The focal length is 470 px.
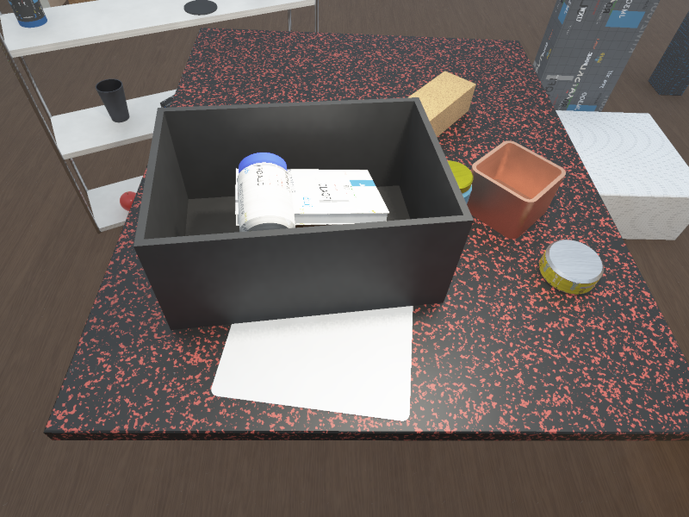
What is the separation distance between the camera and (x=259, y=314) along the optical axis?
2.097 feet

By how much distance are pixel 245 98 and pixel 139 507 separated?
957mm

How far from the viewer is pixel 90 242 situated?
1.601 meters

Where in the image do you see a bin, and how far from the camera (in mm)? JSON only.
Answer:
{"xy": [520, 179], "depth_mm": 831}

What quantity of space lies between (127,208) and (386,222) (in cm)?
136.2

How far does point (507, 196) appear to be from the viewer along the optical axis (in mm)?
731

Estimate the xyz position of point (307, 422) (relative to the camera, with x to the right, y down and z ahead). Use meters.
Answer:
(-0.044, 0.196, 0.566)

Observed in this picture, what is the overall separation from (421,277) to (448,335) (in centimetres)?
9.4

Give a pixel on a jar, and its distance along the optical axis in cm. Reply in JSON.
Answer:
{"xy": [264, 194], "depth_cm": 54.0}

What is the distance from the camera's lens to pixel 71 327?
1391 mm

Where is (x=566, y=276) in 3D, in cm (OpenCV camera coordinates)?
(32.1, 2.6, 68.7)

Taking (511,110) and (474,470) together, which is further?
(474,470)

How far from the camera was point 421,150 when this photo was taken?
0.696m

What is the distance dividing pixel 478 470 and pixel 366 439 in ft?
2.467

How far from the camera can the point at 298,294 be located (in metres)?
0.616

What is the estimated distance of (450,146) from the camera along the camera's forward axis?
3.041 ft

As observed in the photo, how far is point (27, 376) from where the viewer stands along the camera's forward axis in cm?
128.8

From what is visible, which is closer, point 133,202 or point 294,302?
point 294,302

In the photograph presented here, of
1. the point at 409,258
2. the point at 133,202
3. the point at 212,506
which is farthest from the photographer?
the point at 212,506

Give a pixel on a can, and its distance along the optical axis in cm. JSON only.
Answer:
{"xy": [571, 266], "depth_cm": 69.7}
